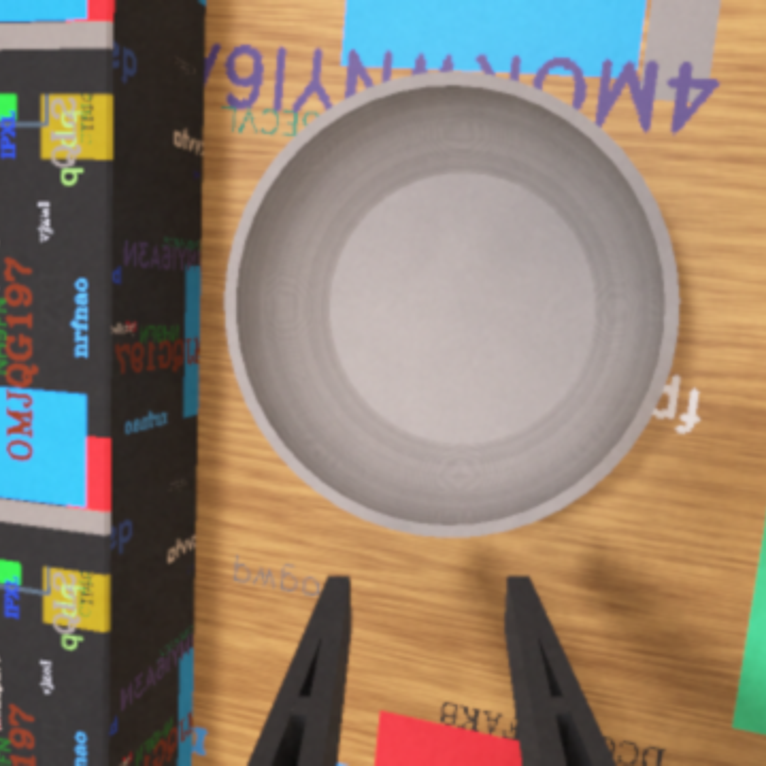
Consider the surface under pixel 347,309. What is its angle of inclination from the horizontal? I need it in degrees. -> 0
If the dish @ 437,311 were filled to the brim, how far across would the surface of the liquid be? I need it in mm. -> 85
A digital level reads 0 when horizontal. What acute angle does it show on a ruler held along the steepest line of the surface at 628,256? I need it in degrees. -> 55
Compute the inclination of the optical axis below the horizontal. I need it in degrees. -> 73
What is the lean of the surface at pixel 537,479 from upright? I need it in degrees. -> 28
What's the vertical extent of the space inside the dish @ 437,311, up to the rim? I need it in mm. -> 21
